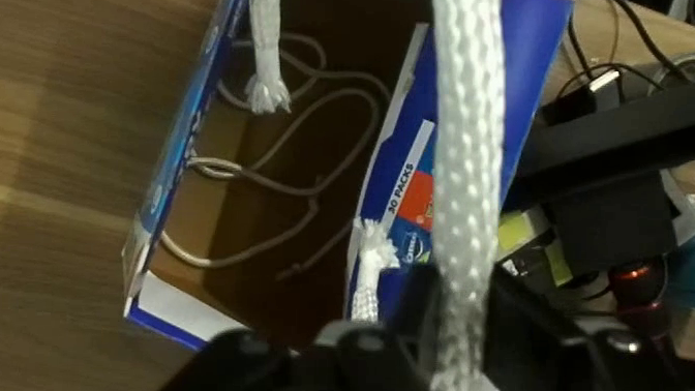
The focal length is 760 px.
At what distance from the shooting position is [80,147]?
1.803 ft

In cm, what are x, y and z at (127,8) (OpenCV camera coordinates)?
(-16.1, -13.7, 55.1)

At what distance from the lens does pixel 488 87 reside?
14.9 cm

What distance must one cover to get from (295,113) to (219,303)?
0.159 meters

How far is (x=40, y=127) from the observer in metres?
0.542

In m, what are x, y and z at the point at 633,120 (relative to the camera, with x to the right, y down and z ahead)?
(0.206, -0.054, 0.557)

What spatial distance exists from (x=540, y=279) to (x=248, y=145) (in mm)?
263

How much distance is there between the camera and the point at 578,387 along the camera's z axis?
10.7 centimetres

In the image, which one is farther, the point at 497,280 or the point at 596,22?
the point at 596,22

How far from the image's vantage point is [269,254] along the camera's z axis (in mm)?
590

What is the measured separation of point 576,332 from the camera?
0.130 metres

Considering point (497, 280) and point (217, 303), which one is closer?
point (497, 280)

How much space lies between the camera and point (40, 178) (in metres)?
0.544

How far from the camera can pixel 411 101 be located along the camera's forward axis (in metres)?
0.433

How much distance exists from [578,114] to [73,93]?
388mm

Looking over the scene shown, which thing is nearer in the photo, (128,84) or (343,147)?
(128,84)

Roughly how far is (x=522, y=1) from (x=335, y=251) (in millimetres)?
267
